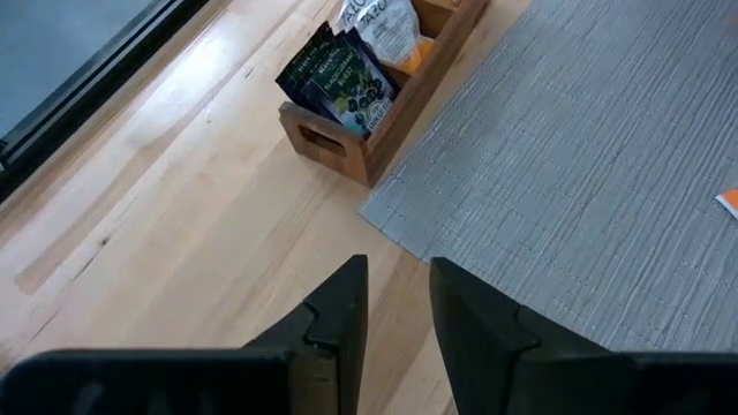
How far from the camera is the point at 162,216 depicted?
0.313 m

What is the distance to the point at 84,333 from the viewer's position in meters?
0.278

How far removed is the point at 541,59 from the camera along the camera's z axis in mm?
360

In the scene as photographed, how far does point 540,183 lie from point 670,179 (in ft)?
0.349

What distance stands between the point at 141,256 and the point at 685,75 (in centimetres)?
50.8

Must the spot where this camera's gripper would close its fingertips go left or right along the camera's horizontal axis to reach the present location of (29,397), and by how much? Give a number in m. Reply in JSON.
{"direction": "left", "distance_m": 0.042}

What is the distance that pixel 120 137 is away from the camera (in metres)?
0.347

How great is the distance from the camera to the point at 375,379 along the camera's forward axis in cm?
25.6

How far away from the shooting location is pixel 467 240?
11.49 inches

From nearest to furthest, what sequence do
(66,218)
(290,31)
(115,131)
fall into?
1. (66,218)
2. (115,131)
3. (290,31)

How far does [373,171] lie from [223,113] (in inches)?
6.47

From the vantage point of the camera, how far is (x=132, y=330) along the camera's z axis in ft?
0.909

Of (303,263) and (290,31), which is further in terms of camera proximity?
(290,31)

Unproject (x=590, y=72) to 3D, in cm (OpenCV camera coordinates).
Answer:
(20.8, -13.2, 35.1)

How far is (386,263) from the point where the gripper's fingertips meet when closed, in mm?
180

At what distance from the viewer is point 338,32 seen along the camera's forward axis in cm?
28.2

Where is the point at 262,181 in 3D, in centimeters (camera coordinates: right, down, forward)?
(-9.4, -2.5, 32.1)

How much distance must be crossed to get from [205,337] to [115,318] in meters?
0.074

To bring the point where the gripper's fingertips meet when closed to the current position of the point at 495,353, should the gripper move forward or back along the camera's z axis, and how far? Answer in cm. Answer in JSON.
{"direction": "back", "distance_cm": 4.3}

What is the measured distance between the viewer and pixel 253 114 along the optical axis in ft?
1.151

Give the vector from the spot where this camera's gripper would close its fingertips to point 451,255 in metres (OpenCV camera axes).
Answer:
(0.051, 0.015, 0.178)

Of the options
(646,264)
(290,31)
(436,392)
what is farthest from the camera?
(290,31)

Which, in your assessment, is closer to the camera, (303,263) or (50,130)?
(303,263)

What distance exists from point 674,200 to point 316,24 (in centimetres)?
36.8

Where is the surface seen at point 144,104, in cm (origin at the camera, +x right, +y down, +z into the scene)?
(-22.1, -10.4, 36.1)

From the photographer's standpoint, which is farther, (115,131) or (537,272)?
(115,131)

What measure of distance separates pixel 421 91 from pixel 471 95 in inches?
2.33
